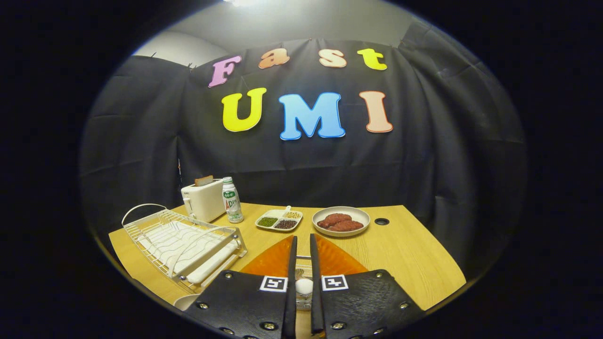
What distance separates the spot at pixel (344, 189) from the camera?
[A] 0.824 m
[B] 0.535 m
A
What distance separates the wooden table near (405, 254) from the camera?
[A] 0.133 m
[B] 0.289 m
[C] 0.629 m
B
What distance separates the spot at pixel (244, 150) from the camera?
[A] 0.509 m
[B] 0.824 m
B
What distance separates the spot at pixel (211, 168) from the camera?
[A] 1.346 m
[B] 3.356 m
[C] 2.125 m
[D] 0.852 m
D
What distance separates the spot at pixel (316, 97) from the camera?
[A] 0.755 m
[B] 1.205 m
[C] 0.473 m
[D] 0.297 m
A
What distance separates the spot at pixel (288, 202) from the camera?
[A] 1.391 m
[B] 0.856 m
B
